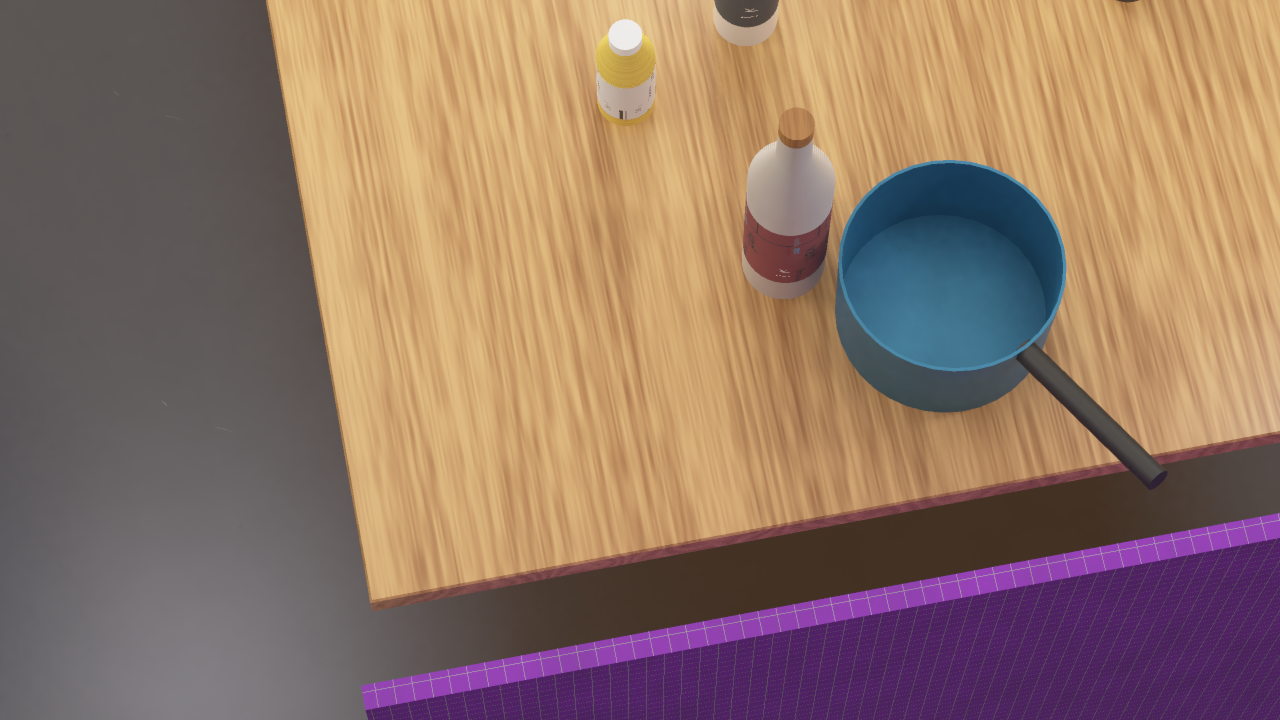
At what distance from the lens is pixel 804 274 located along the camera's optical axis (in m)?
3.070

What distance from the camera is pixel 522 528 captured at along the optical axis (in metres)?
3.041

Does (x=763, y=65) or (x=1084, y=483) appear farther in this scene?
(x=1084, y=483)

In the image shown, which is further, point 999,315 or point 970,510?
point 970,510

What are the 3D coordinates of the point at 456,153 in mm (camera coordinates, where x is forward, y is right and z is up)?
(3168, -169, 191)

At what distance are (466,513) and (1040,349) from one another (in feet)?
1.728

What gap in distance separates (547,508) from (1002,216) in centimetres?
49.0

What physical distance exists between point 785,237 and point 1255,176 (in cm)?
47.9

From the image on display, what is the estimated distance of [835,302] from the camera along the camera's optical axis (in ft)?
10.151

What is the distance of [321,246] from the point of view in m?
3.136

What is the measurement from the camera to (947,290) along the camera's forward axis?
3.115 meters

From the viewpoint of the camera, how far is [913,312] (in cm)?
310.8

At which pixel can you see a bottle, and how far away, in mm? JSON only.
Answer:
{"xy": [788, 211], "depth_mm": 2936}

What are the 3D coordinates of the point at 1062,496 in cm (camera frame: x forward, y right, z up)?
(370.9, 45.7, -14.8)

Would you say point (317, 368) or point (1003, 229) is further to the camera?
point (317, 368)

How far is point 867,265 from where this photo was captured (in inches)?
122.99

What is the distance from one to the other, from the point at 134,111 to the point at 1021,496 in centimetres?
108.4

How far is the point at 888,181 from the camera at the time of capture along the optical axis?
303.5 centimetres
